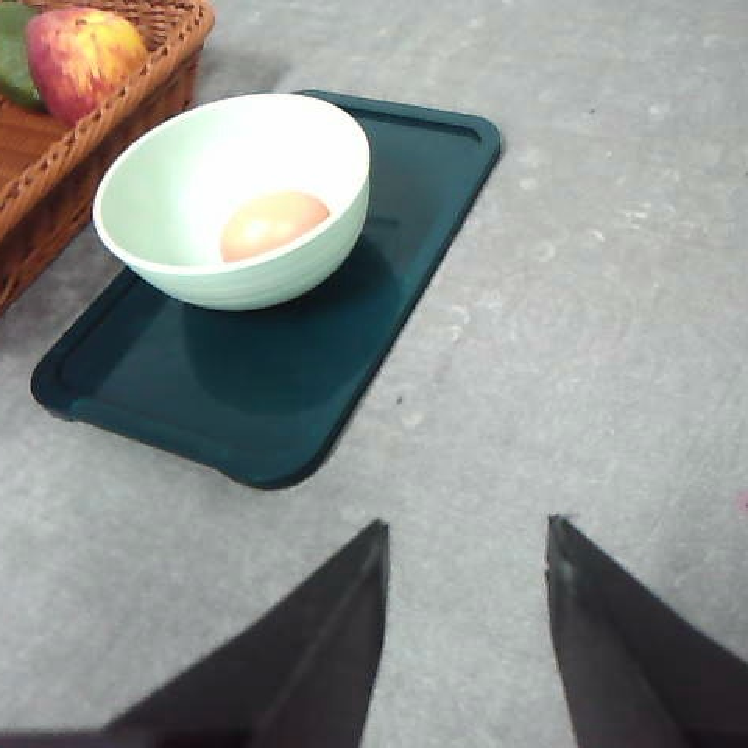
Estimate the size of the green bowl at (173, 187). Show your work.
Real span ≈ 13.0 cm
Edge pixels: (95, 201), (366, 201)
Span in the image = 366 - 95 = 271 px
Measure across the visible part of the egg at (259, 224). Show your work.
Real span ≈ 5.4 cm
Edge pixels: (222, 238), (323, 202)
Span in the image = √((323 - 222)² + (238 - 202)²) = 107 px
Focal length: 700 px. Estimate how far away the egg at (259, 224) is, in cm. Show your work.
Depth = focal length × real span / span in the image = 700 × 5.4 / 107 = 35.3 cm
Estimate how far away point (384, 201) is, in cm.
40.9
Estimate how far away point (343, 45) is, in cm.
51.8
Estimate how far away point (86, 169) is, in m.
0.402
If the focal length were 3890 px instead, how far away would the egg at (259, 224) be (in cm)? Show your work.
Depth = focal length × real span / span in the image = 3890 × 5.4 / 107 = 196.3 cm
